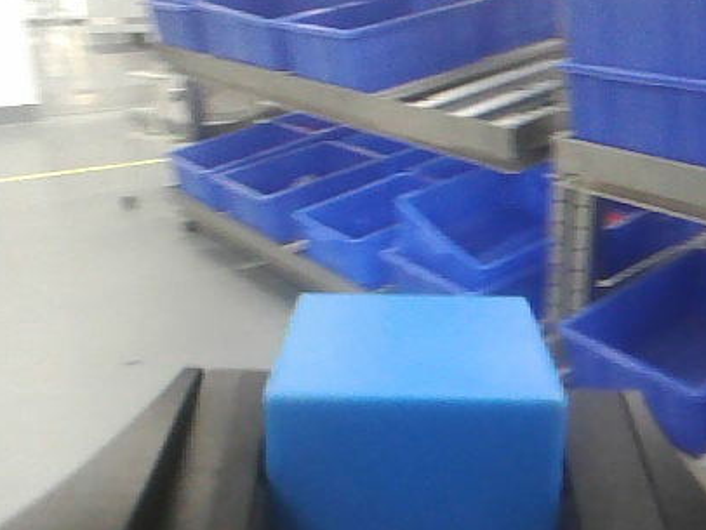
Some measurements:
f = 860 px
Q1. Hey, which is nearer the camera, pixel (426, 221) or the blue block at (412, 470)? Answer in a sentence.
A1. In the depth comparison of pixel (426, 221) and the blue block at (412, 470), the closer one is the blue block at (412, 470).

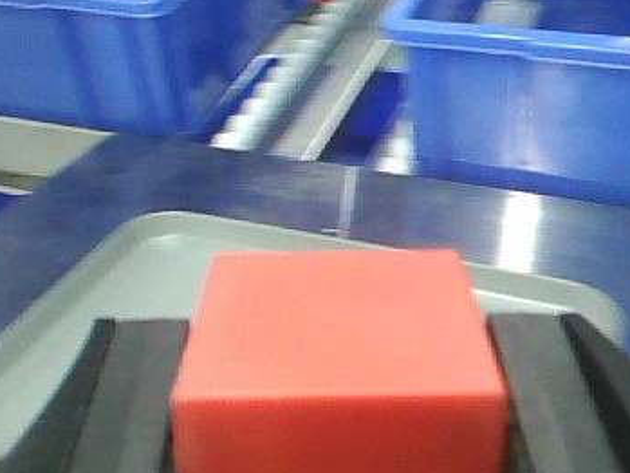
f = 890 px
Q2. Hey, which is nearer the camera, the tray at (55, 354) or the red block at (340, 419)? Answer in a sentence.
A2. In the depth comparison of the tray at (55, 354) and the red block at (340, 419), the closer one is the red block.

